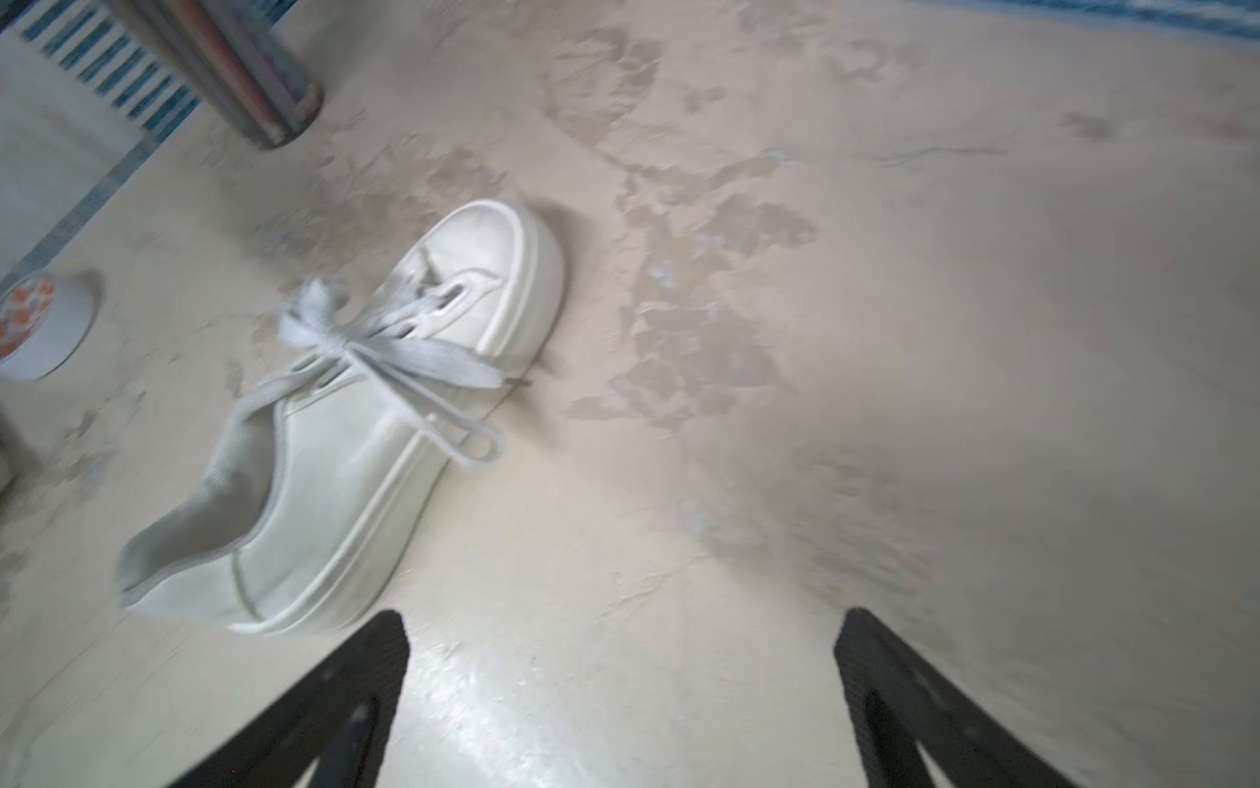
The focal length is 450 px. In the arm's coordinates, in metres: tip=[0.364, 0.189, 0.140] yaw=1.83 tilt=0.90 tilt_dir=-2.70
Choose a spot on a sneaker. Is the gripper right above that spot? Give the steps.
Sneaker: pixel (273, 553)
Spot straight below the gripper: (680, 617)
Error right in the picture: about -0.171 m
Error up in the picture: about 0.026 m
Picture right, in the arm's axes = (cos(yaw), sin(yaw)) = (cos(1.83), sin(1.83)) = (-0.256, 0.967)
Picture up, in the arm's axes = (-sin(yaw), cos(yaw)) = (-0.967, -0.256)
Move = error right * picture right + error up * picture up = -0.171 * (-0.256, 0.967) + 0.026 * (-0.967, -0.256) = (0.019, -0.172) m
Goal = tip + move = (0.364, 0.189) + (0.019, -0.172) = (0.383, 0.017) m
Distance to move = sqrt(0.019^2 + (-0.172)^2) = 0.173 m
Lined up (within 0.02 m)? 0.173 >= 0.02, so no
